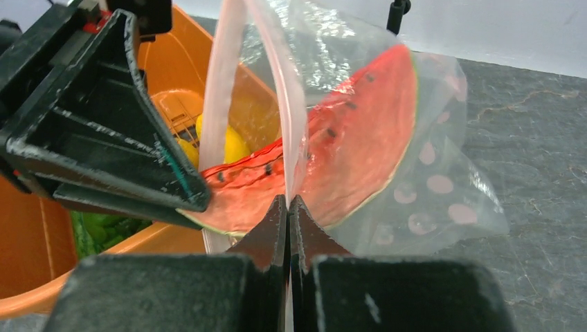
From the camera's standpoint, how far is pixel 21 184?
0.145 metres

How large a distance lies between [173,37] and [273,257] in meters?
0.461

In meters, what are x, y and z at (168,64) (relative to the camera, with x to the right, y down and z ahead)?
(-0.201, -0.167, 0.484)

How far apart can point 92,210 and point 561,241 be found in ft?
1.509

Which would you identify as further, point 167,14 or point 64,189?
point 167,14

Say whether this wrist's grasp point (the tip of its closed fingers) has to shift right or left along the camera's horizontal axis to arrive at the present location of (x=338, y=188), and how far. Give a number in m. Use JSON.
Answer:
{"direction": "right", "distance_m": 0.026}

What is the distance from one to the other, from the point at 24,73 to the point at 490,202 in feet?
1.486

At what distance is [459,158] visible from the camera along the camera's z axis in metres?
0.420

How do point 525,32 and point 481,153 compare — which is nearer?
point 481,153

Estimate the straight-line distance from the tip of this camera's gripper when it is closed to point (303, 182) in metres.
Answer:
0.011

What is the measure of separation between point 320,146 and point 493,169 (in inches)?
14.20

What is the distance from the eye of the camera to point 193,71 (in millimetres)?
477

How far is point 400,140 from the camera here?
0.165 m

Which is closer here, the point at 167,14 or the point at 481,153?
the point at 167,14

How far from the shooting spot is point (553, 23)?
0.496 meters

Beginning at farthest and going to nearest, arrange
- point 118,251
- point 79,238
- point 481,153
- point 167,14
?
point 481,153, point 79,238, point 167,14, point 118,251

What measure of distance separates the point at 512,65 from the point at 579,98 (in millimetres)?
116

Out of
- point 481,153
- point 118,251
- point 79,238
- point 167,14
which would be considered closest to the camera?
point 118,251

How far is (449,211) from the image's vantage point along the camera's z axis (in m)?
0.375

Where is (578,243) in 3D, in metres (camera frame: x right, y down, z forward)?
(0.326, 0.087, 0.338)

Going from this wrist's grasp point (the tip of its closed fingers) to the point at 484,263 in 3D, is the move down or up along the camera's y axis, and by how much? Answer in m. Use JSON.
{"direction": "down", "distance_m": 0.091}

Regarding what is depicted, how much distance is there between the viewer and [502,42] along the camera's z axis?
0.546m

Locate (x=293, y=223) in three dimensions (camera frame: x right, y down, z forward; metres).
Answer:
(0.000, 0.020, 0.105)

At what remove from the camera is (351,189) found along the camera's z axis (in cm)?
15.8

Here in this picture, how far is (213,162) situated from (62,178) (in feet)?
0.238

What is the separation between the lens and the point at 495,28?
1.752 ft

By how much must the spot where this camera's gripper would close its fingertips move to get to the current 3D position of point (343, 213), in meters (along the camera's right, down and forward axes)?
(0.029, 0.007, 0.007)
